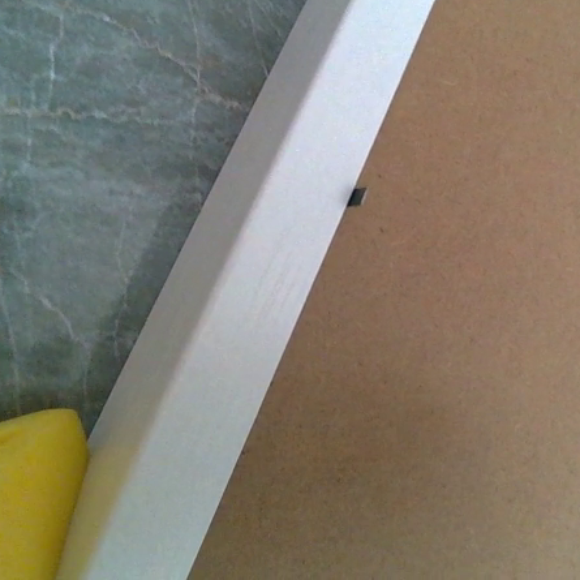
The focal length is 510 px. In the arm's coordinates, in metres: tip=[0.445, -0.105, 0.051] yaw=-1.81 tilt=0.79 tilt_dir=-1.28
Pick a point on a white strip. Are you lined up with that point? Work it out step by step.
White strip: at (181, 409)
Spot straight below the gripper: (281, 423)
Error right in the image ~ -0.027 m
Error up in the image ~ 0.014 m
Image right, in the arm's axes = (cos(yaw), sin(yaw)) = (cos(-1.81), sin(-1.81)) = (-0.237, -0.972)
Image up, in the arm's axes = (-sin(yaw), cos(yaw)) = (0.972, -0.237)
Move = error right * image right + error up * image up = -0.027 * (-0.237, -0.972) + 0.014 * (0.972, -0.237) = (0.020, 0.023) m
Target = tip + move = (0.445, -0.105) + (0.020, 0.023) = (0.465, -0.082) m
Distance to move = sqrt(0.020**2 + 0.023**2) = 0.030 m
Lined up (within 0.02 m)? 0.030 >= 0.02, so no
